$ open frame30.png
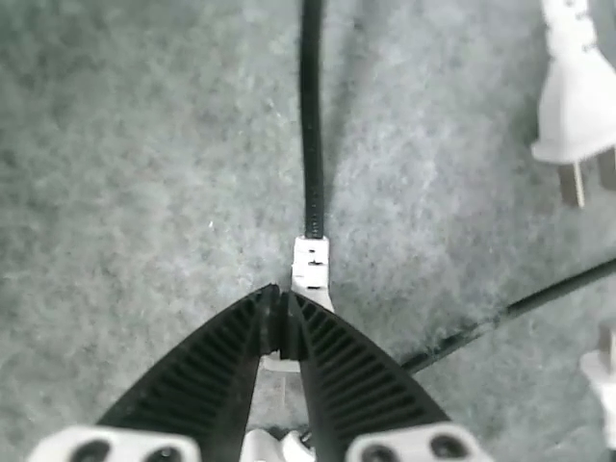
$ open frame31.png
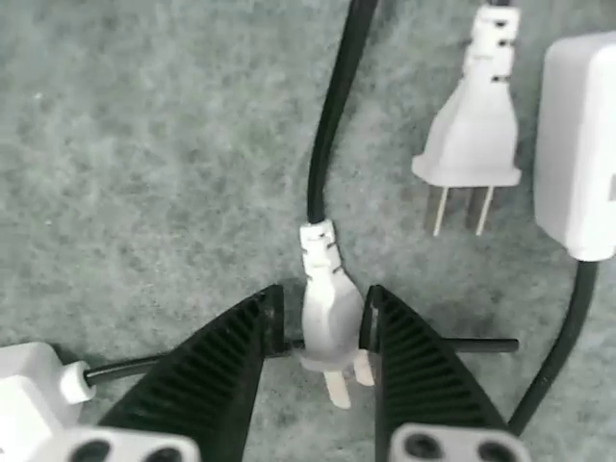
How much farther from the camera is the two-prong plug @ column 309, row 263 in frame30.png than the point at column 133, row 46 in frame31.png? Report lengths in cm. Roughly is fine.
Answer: 3 cm
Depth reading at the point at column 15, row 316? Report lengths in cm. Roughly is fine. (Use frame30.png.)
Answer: 12 cm
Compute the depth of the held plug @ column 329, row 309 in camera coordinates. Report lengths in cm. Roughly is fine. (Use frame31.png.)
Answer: 12 cm
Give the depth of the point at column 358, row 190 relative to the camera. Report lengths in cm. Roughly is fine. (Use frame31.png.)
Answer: 12 cm
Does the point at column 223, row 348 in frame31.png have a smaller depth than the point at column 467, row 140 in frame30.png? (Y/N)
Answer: Y
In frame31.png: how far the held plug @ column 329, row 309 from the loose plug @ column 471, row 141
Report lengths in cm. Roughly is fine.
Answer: 6 cm
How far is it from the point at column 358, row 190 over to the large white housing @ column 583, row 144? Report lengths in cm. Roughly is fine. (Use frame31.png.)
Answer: 5 cm
